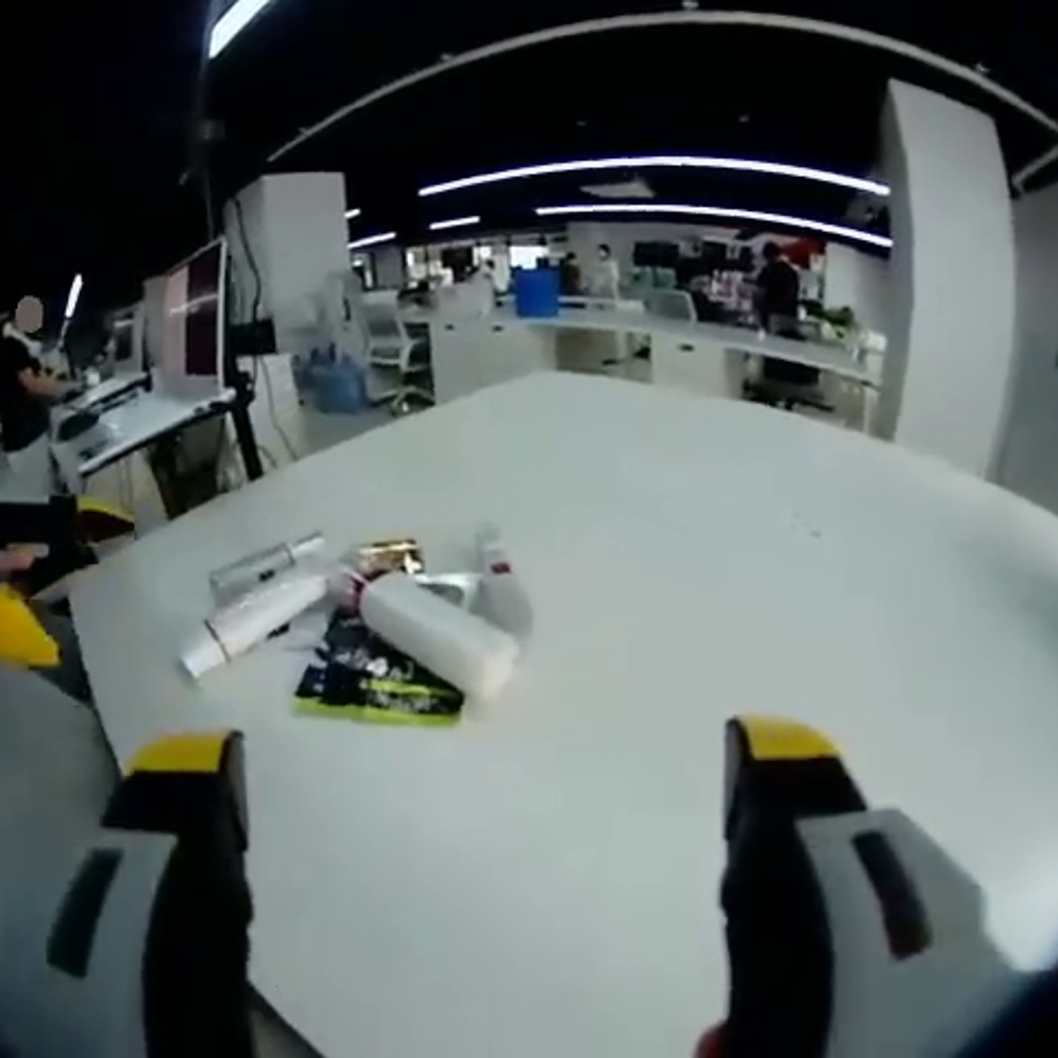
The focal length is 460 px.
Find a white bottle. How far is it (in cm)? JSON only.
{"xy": [239, 627], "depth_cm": 31.4}
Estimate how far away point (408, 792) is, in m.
0.23
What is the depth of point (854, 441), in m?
0.69
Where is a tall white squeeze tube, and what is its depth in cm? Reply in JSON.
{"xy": [470, 651], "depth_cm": 27.9}
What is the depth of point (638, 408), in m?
0.84
